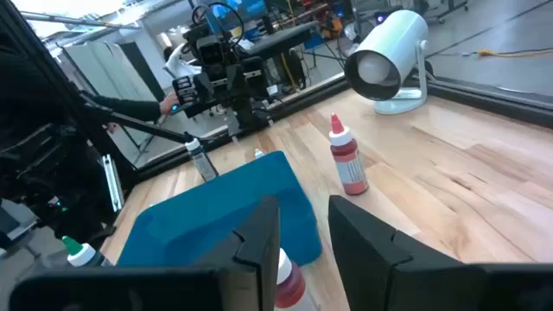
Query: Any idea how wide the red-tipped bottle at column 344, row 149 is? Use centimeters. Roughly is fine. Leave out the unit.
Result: 3
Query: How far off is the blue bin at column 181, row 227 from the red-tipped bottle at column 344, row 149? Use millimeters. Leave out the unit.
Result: 299
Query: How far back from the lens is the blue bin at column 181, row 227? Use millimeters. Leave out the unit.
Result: 469
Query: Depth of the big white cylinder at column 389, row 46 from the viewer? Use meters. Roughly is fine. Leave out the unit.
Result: 0.48
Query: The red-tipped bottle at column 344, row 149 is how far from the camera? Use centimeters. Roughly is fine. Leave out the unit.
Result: 36
